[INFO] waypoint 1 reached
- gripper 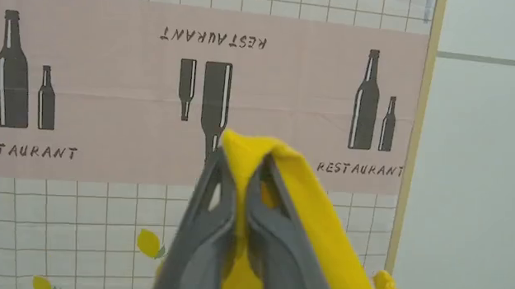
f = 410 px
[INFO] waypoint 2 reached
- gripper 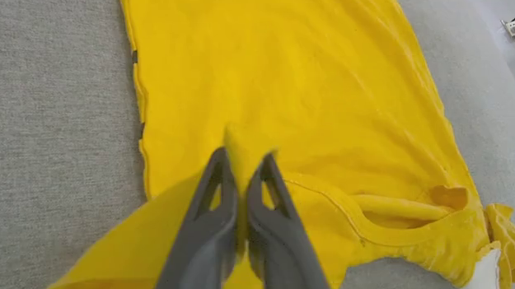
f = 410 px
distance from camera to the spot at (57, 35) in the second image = 188 millimetres
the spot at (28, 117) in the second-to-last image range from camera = 602 millimetres
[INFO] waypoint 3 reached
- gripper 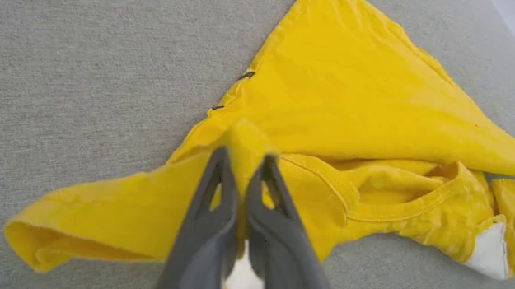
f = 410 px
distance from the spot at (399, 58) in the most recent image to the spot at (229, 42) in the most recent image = 161 millimetres
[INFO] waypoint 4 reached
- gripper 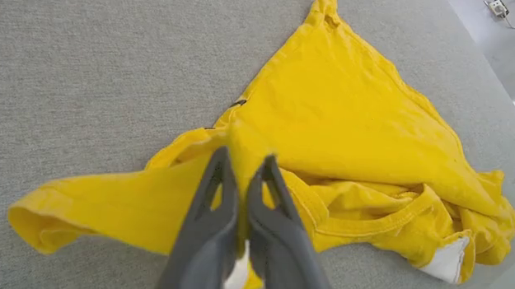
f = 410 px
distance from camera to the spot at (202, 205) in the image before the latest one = 89 millimetres
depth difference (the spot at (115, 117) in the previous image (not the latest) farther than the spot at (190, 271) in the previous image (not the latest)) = 139 millimetres
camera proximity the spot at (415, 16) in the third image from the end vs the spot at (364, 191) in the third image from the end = the spot at (364, 191) in the third image from the end
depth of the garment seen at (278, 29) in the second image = 287 millimetres
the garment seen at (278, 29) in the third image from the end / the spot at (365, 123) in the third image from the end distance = 95 millimetres
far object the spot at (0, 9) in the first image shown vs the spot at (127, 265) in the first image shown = the spot at (127, 265) in the first image shown
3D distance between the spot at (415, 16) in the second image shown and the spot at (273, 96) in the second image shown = 318 millimetres
